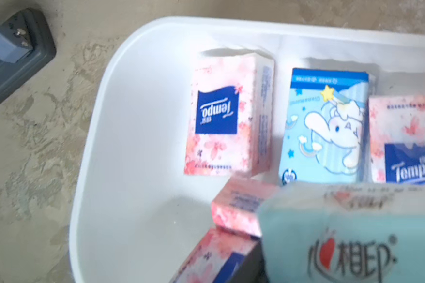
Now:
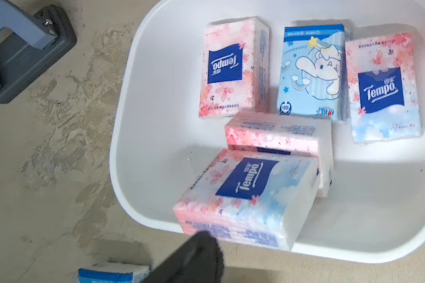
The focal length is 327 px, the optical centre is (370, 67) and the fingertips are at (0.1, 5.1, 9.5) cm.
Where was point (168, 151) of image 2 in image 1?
[147, 209]
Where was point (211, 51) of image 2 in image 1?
[201, 91]
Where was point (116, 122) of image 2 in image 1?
[78, 184]
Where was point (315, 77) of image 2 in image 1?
[328, 141]
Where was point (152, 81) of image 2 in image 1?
[128, 124]
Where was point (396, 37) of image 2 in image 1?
out of view
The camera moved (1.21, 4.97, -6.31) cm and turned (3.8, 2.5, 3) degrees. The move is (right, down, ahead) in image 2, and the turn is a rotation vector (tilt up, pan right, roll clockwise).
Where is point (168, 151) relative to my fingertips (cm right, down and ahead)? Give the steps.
Match in image 1: (147, 209)
Lens distortion: small
Corrected for the turn = (147, 209) rotated by (-3.8, -2.5, -3) degrees = (126, 253)
Parallax in y = 253 - 151 = 102 px
Pixels from centre = 253 - 67 = 186 px
Depth = (focal length * move down - pixels from centre * move ahead) / parallax = (327 * 4.97 - 186 * (-6.31)) / 102 = (1625.19 - (-1173.66)) / 102 = 2798.85 / 102 = 27.4 cm
Right of the camera ~ -17.0 cm
Down from the camera ~ 6.6 cm
Offset = (right, down, depth) - fingertips = (-17.0, 6.6, 27.4) - (0.1, 5.1, 9.5) = (-17.1, 1.5, 17.9) cm
Between the fingers? no
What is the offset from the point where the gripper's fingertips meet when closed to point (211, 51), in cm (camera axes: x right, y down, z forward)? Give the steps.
Match in image 1: (201, 91)
Lens distortion: small
Corrected for the turn = (201, 91) rotated by (-3.8, -2.5, -3) degrees = (183, 123)
Parallax in y = 123 - 51 = 72 px
Pixels from centre = 123 - 67 = 56 px
Depth = (focal length * move down - pixels from centre * move ahead) / parallax = (327 * 4.97 - 56 * (-6.31)) / 72 = (1625.19 - (-353.36)) / 72 = 1978.55 / 72 = 27.5 cm
Right of the camera = (x - centre x) * depth / focal length = (211 - 370) * 27.5 / 327 = -13.4 cm
Down from the camera = (y - centre y) * depth / focal length = (51 - 67) * 27.5 / 327 = -1.3 cm
Offset = (right, down, depth) - fingertips = (-13.4, -1.3, 27.5) - (0.1, 5.1, 9.5) = (-13.5, -6.4, 18.0) cm
Between the fingers? no
